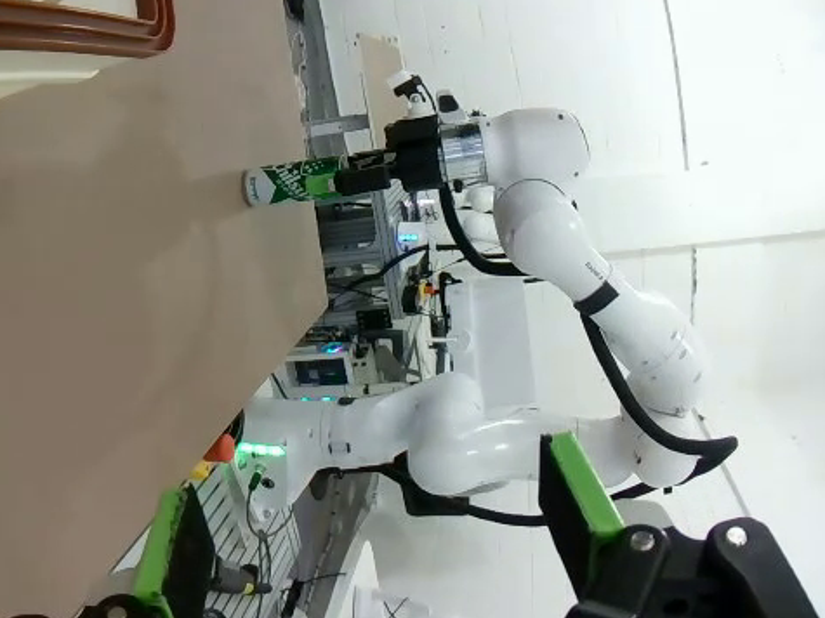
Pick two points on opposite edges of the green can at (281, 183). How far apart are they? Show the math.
True span ≈ 12.0 cm
Endpoints: (243, 189), (335, 177)
Span in the image = √((335 − 243)² + (189 − 177)²) = 93 px
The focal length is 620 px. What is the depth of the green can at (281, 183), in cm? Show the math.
Distance from the camera = focal length × true span ÷ span in the image = 620 × 12.0 ÷ 93 = 80.0 cm
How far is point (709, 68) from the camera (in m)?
3.71
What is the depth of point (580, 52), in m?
4.01
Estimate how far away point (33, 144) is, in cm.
41.5
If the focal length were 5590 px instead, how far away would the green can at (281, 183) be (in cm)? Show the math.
Distance from the camera = focal length × true span ÷ span in the image = 5590 × 12.0 ÷ 93 = 721.3 cm
